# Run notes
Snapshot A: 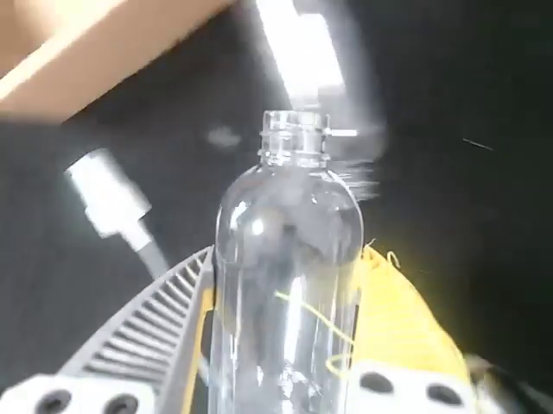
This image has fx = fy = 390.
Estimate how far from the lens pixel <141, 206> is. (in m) 0.236 meters
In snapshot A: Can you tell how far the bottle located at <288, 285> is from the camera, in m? 0.107 meters
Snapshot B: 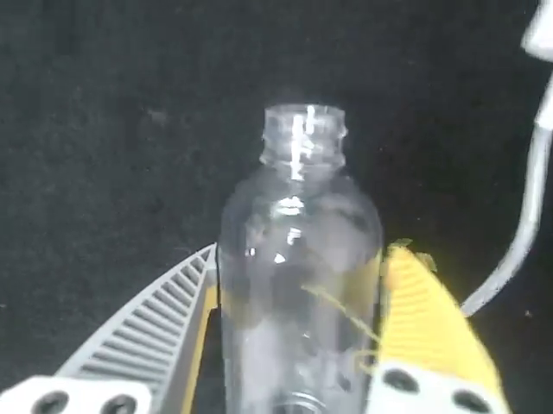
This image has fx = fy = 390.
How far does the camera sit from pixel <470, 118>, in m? 0.113 meters
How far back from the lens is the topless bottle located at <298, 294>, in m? 0.106 meters
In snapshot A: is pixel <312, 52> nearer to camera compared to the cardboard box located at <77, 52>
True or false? false
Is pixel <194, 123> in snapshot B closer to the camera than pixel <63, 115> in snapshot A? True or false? true
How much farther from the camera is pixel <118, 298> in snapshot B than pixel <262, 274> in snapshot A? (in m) 0.034 meters
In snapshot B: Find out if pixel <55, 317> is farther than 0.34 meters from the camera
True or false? false
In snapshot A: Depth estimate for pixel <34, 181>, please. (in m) 0.261 meters
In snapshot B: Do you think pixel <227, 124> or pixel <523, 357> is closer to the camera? pixel <227, 124>
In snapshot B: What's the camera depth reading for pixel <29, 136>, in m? 0.122 meters
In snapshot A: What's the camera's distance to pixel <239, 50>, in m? 0.214 meters
